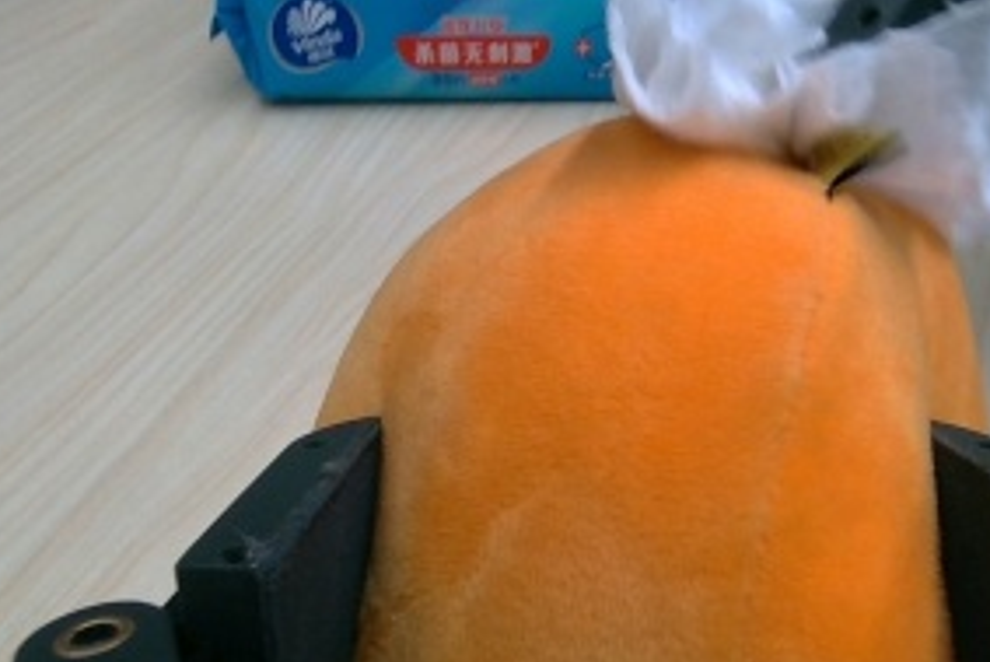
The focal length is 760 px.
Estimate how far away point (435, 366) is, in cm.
8.4
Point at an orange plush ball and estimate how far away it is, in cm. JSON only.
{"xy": [659, 359], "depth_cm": 7.4}
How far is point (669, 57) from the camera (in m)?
0.094
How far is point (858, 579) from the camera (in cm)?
7.2
